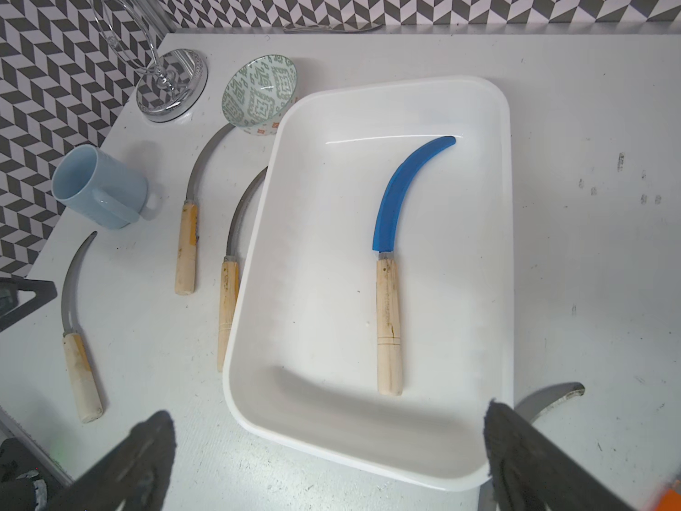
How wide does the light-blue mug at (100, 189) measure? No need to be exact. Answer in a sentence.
In reality, the light-blue mug at (100, 189) is 10 centimetres wide.
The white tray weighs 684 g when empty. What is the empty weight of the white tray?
684 g
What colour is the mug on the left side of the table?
The mug is light blue.
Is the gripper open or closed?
It is open.
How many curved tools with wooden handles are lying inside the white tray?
There is one curved tool inside the tray.
